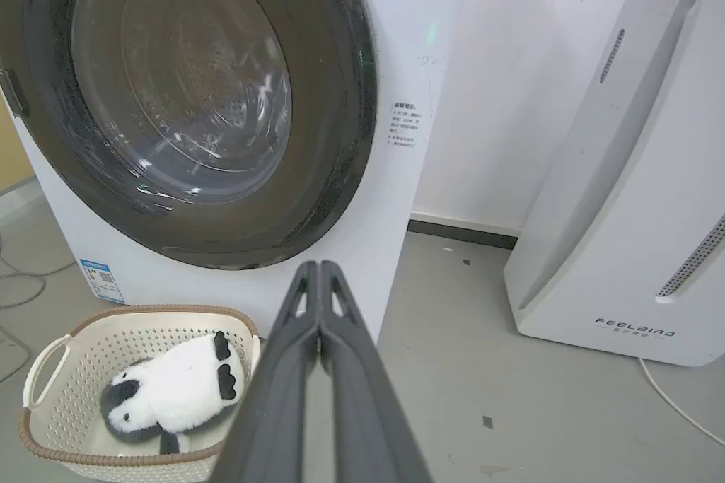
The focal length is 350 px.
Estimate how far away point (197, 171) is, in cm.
54.2
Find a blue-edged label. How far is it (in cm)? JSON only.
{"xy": [98, 273], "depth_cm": 70.4}
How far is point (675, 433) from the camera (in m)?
0.588
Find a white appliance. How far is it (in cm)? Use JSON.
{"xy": [224, 119], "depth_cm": 48.1}
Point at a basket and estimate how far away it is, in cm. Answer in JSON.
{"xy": [133, 333], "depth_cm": 60.2}
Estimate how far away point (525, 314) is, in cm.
72.4
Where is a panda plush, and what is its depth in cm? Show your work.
Pixel: (174, 393)
Opposite edges: (157, 355), (188, 431)
Apparent size = √((188 - 157)² + (431 - 355)²) = 82 px
Real size ≈ 12.5 cm
Depth = focal length · real size / apparent size = 350 · 12.5 / 82 = 53.4 cm
